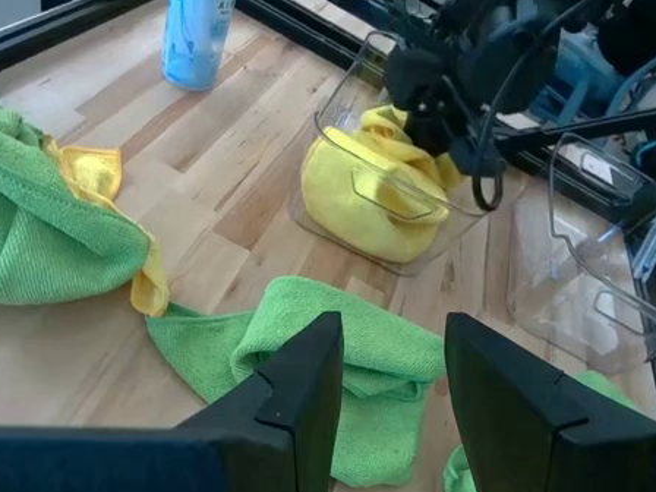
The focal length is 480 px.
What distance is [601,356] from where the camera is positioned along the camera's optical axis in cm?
47.6

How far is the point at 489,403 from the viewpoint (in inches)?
3.07

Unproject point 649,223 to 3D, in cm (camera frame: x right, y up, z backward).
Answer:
(45.7, 3.3, -64.4)

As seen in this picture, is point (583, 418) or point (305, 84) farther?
point (305, 84)

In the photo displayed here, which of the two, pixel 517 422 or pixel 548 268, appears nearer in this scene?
pixel 517 422

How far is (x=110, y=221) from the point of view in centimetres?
30.1

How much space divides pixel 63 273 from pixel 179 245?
10.8cm

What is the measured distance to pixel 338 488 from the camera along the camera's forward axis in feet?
1.034

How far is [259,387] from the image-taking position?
69 mm

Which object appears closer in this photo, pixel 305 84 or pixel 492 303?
pixel 492 303

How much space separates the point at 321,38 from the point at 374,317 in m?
0.475

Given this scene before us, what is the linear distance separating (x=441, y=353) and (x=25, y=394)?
27.0 cm

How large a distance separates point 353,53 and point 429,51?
0.931 feet

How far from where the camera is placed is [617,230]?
68.5cm

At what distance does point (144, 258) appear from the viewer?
320 mm

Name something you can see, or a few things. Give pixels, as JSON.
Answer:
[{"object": "clear basket", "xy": [356, 126]}]

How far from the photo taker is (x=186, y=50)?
487 mm

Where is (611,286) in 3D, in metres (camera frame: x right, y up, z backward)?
(0.260, -0.037, -0.417)
